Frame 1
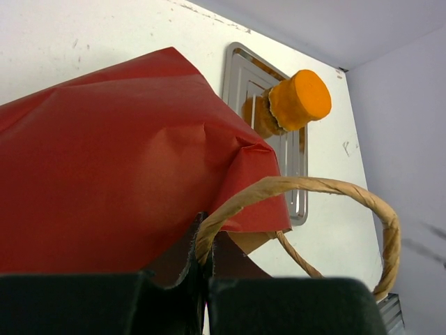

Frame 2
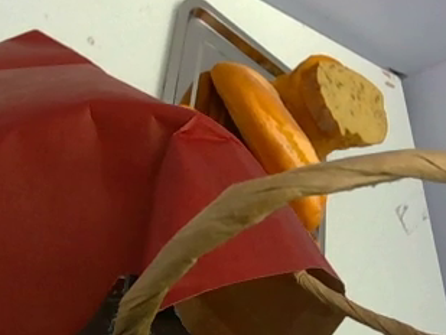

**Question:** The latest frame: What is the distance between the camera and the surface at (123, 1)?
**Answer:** About 56.1 cm.

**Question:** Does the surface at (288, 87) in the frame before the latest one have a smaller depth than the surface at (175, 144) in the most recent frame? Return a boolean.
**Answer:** False

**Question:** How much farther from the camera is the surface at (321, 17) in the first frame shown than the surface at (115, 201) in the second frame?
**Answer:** 48.0 cm.

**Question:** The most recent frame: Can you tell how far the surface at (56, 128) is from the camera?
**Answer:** About 16.5 cm.

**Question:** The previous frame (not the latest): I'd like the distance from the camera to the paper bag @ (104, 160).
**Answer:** About 16.2 cm.

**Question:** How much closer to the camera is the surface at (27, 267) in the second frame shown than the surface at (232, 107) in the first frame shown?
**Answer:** 37.3 cm.

